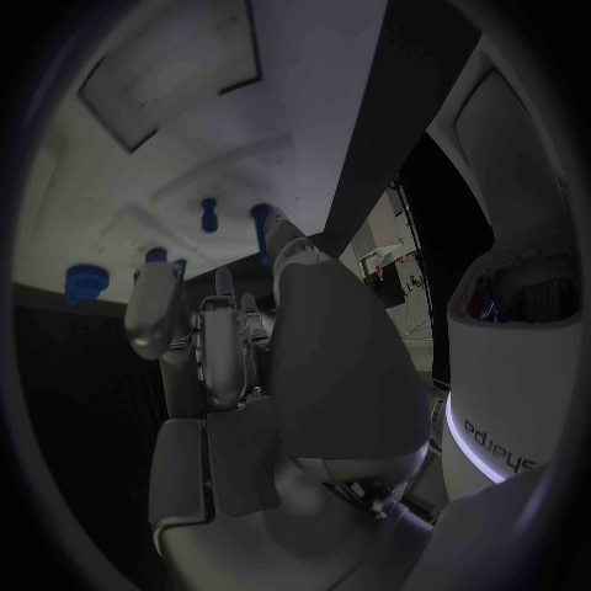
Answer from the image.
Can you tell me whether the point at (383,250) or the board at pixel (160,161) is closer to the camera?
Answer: the board at pixel (160,161)
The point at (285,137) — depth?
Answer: roughly 9.1 cm
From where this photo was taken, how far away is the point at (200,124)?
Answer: roughly 6.4 cm
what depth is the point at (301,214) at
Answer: roughly 19.0 cm
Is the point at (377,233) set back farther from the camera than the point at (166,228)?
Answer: yes
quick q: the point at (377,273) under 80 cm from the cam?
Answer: no
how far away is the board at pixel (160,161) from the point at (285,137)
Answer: roughly 8.2 cm
